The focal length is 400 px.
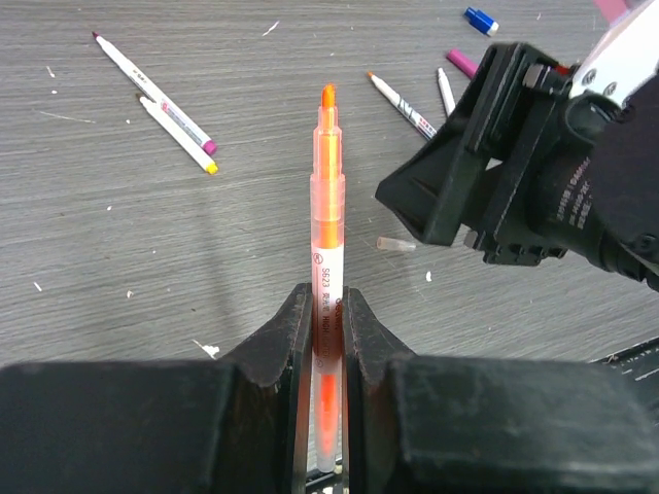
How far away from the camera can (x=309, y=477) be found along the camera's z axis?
28.6 centimetres

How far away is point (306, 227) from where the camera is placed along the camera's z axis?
0.332 meters

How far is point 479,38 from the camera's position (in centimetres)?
44.9

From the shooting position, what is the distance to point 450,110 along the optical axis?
1.315 ft

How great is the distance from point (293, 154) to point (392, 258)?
12.3 cm

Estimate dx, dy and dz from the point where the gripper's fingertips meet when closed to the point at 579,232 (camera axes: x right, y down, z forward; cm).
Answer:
(10.9, -2.4, 2.2)

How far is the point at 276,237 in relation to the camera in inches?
12.71

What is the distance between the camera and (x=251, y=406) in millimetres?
46

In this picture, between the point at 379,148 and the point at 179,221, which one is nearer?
the point at 179,221

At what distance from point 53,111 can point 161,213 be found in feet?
0.363

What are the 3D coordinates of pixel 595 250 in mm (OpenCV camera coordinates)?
(112, 1, 169)

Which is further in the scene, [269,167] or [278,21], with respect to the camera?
[278,21]

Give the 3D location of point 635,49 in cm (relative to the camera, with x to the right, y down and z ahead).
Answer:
(13.5, -8.8, 17.6)

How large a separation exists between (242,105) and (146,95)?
0.248ft

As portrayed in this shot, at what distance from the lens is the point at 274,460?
6.6cm

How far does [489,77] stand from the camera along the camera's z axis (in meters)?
0.182

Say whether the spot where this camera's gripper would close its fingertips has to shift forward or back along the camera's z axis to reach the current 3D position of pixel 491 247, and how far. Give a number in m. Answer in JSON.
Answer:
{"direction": "forward", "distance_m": 0.051}

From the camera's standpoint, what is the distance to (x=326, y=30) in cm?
39.0

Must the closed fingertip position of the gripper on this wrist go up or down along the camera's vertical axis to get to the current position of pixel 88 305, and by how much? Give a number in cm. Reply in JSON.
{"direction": "down", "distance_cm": 2.2}

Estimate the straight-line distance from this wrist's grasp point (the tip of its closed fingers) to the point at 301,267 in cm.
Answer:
17.4

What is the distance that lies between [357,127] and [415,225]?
0.566 ft

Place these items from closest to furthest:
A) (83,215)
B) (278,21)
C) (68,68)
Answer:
(83,215) → (68,68) → (278,21)

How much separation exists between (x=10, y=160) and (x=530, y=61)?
0.332m

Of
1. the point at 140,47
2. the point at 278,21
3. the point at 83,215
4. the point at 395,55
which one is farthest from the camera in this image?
the point at 395,55

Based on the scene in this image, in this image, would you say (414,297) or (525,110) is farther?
(414,297)

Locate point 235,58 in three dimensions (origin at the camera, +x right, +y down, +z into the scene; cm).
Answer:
(-8.4, -16.8, 35.4)

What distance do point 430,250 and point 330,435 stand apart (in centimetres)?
23.7
